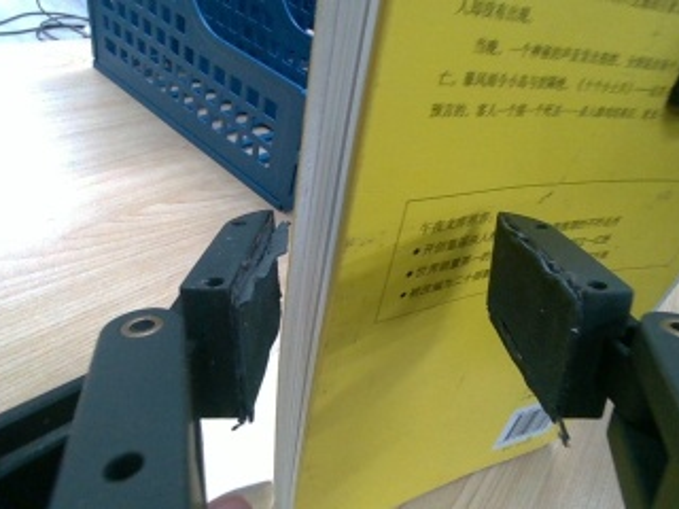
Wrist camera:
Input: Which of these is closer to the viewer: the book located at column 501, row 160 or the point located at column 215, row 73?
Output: The book
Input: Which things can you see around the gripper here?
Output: book, perforated plastic basket, table, cables
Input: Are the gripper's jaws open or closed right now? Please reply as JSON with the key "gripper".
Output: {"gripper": "open"}
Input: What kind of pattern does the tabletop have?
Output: light wood grain
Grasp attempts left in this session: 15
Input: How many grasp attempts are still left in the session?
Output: There are 15 grasp attempts left.
